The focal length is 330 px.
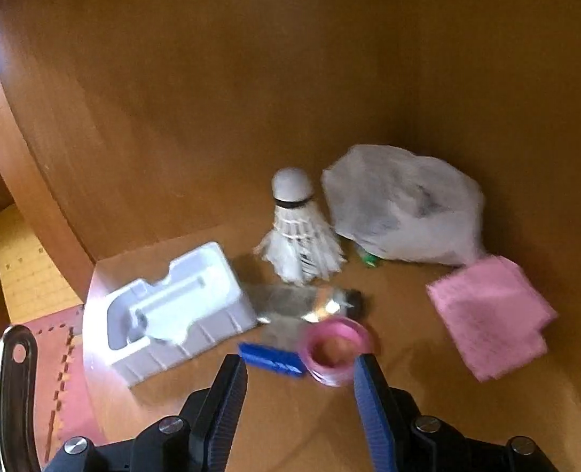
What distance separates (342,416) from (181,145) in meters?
0.256

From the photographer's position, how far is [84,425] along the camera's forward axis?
611 millimetres

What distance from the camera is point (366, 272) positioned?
25.4cm

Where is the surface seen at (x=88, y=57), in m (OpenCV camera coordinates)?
(-0.173, -0.160, 0.214)

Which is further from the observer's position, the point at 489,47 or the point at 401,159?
the point at 401,159

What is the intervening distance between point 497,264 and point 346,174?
138mm

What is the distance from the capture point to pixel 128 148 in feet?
0.893

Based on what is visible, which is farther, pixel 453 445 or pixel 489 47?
pixel 489 47

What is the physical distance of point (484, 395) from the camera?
6.14 inches

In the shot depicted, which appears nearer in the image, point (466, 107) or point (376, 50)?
point (466, 107)

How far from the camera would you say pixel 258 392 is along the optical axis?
189mm

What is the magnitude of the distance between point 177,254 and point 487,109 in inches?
11.93

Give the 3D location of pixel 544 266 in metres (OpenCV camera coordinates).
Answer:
(0.166, 0.014, 0.167)

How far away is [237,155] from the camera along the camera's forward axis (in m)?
0.300

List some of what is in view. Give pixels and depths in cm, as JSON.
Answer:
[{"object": "crumpled plastic bag", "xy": [403, 207], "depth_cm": 20.6}, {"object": "pink tape roll", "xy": [337, 349], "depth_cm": 20.1}, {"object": "pink cloth", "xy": [493, 314], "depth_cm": 17.3}, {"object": "wooden tabletop", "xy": [301, 453], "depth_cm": 15.3}, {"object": "white foam tray", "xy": [173, 308], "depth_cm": 25.6}, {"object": "shuttlecock", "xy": [299, 235], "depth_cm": 24.1}]

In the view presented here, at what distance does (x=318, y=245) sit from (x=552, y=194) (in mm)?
170

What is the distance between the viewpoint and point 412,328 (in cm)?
20.7

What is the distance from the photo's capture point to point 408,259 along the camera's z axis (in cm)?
22.7
